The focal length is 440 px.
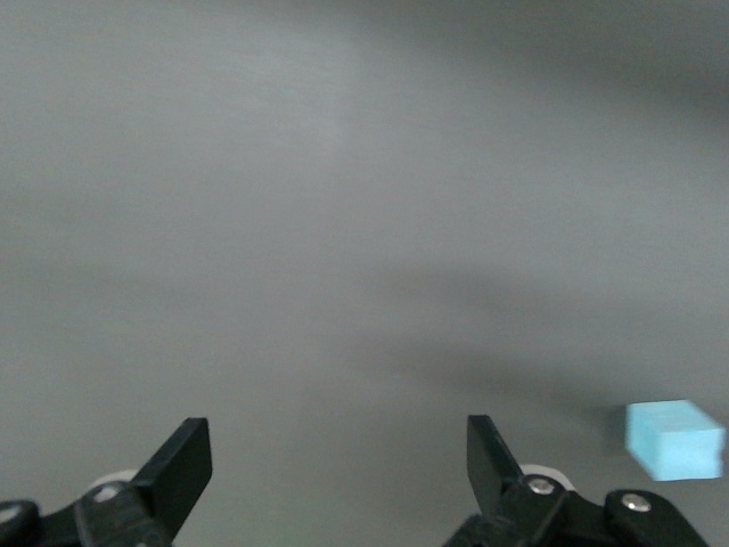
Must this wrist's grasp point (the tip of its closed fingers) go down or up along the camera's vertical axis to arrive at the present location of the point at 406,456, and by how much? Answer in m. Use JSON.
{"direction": "down", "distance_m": 0.154}

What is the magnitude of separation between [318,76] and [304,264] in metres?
0.193

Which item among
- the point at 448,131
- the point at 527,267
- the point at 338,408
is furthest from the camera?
the point at 338,408

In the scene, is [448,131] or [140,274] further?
[140,274]

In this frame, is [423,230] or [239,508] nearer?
[423,230]

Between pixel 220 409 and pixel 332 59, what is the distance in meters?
0.414

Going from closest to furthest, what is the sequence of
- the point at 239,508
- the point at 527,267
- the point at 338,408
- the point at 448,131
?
the point at 448,131 → the point at 527,267 → the point at 338,408 → the point at 239,508

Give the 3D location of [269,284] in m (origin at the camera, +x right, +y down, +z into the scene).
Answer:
(-0.110, 0.007, 0.493)

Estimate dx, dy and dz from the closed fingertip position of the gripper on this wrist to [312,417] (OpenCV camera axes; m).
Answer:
(-0.056, 0.105, 0.366)

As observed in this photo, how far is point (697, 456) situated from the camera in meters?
0.455

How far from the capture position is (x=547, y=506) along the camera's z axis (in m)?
0.099

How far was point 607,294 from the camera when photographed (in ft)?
1.555

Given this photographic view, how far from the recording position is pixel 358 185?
461mm

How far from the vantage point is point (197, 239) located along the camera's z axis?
1.593 feet

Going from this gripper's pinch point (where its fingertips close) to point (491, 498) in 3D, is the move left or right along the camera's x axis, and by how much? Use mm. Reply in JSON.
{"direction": "right", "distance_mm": 45}

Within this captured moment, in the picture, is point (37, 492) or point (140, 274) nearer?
point (140, 274)

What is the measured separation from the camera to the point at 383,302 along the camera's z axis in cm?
49.1

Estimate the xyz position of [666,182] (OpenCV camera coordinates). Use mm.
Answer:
(303, -97, 443)

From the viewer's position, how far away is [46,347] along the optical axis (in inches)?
20.83

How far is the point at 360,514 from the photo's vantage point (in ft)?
1.837

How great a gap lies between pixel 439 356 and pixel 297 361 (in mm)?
163

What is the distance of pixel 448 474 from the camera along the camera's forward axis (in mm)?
538

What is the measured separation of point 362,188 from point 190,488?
366mm

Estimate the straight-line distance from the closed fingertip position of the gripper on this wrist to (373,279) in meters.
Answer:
0.327

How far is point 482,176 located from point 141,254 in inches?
15.03

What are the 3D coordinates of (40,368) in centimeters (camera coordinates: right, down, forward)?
(-40.2, 11.1, 53.6)

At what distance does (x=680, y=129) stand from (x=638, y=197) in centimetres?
7.3
